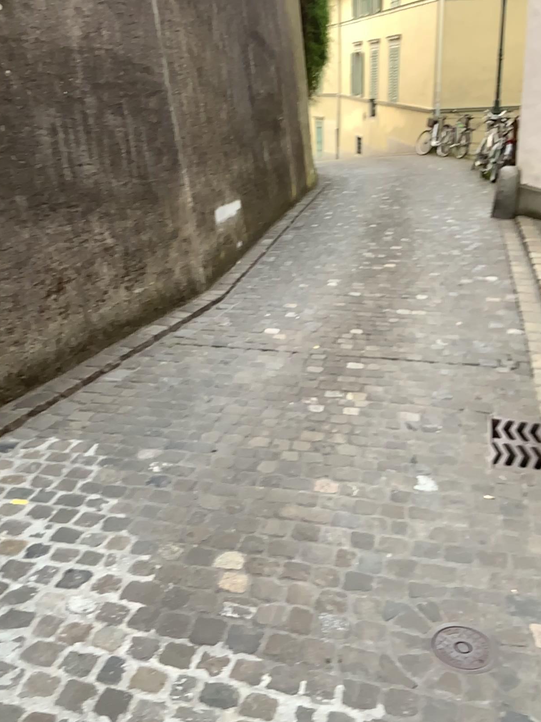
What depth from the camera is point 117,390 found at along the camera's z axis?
3.69 meters

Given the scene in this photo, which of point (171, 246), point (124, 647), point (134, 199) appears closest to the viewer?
point (124, 647)

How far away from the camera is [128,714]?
1759mm

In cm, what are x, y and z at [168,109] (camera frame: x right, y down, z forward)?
(-70, -173, 490)

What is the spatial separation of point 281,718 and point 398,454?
144cm

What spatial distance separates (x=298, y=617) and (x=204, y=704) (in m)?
0.40

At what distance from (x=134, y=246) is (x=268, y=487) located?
7.50ft

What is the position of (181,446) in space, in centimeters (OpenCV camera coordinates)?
(-38, 37, 309)

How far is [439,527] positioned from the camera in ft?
8.22

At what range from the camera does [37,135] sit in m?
3.61

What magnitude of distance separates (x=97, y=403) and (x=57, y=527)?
3.61 feet

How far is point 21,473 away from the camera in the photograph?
113 inches

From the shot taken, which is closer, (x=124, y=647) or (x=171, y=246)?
(x=124, y=647)

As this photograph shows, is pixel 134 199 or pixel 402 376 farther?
pixel 134 199

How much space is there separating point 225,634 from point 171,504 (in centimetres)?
72

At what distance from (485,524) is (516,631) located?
532mm

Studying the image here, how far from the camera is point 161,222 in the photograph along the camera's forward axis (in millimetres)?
4817

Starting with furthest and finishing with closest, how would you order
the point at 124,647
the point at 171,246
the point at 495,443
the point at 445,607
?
the point at 171,246, the point at 495,443, the point at 445,607, the point at 124,647

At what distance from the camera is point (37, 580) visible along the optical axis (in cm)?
223

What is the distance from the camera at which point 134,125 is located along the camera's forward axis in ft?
14.7

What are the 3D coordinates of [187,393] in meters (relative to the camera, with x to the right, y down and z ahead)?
(-0.42, 0.16, 3.64)

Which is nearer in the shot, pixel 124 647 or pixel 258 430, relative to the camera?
pixel 124 647

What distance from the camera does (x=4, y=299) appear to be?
3.42 meters
